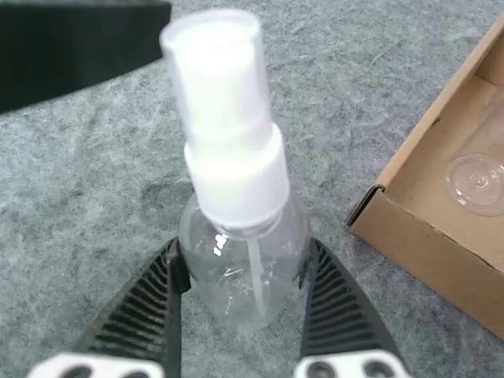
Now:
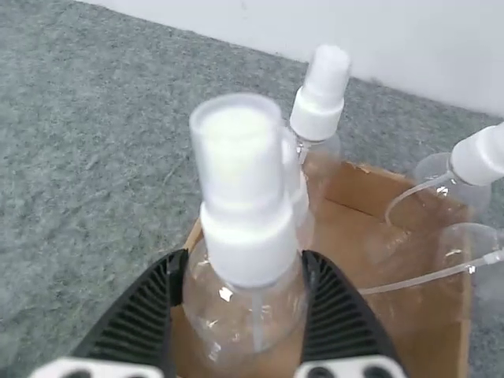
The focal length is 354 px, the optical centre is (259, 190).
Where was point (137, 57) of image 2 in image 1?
out of view
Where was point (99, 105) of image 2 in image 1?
out of view
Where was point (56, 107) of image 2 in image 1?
out of view
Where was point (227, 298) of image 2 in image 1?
moved
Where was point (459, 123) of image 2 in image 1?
out of view
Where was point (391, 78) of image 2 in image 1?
out of view
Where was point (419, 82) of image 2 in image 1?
out of view
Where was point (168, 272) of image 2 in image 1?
on the gripper
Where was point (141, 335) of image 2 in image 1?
on the gripper
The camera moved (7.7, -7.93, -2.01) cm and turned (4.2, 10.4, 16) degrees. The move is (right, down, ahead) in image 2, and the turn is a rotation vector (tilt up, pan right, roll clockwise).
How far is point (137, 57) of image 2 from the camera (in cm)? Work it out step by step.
Same point in image 1: out of view, so can't triangulate
Estimated depth ≈ 35.5 cm
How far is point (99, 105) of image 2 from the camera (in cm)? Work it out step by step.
Same point in image 1: out of view, so can't triangulate
Estimated depth ≈ 32.1 cm
